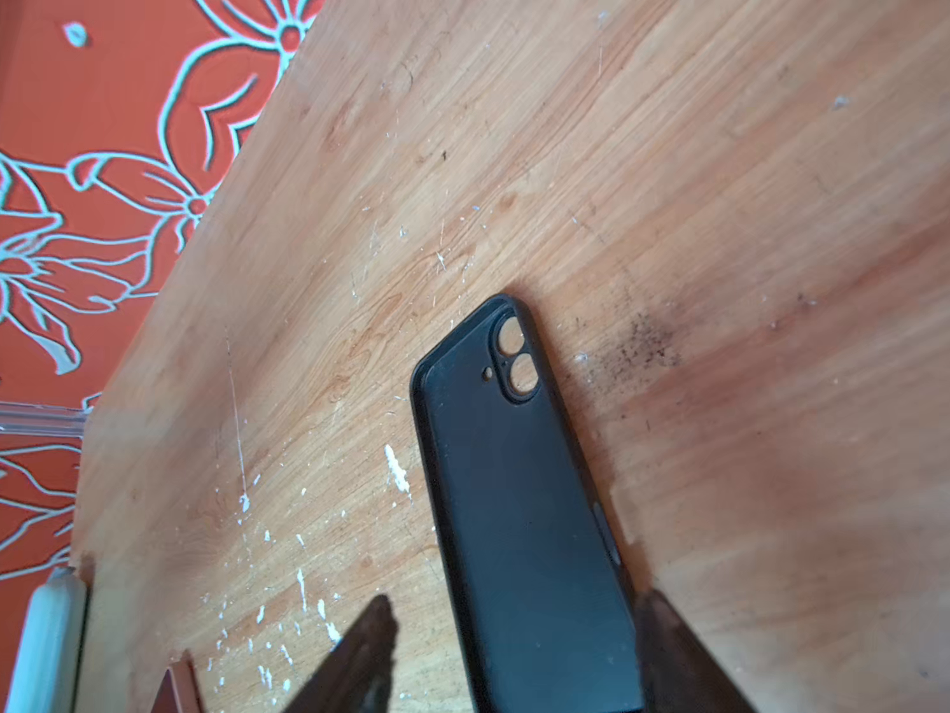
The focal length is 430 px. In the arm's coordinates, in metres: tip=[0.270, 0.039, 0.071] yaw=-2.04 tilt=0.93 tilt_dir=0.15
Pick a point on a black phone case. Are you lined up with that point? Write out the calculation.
Black phone case: pixel (538, 582)
Spot straight below the gripper: (626, 579)
Gap right in the image ≈ -0.034 m
Gap up in the image ≈ -0.005 m
Image right, in the arm's axes = (cos(yaw), sin(yaw)) = (cos(-2.04), sin(-2.04)) = (-0.452, -0.892)
Image up, in the arm's axes = (-sin(yaw), cos(yaw)) = (0.892, -0.452)
Move = gap right * image right + gap up * image up = -0.034 * (-0.452, -0.892) + (-0.005) * (0.892, -0.452) = (0.011, 0.033) m
Goal = tip + move = (0.270, 0.039) + (0.011, 0.033) = (0.281, 0.072) m
Length of the move = sqrt(0.011^2 + 0.033^2) = 0.035 m
Lined up (within 0.02 m)? 0.035 >= 0.02, so no
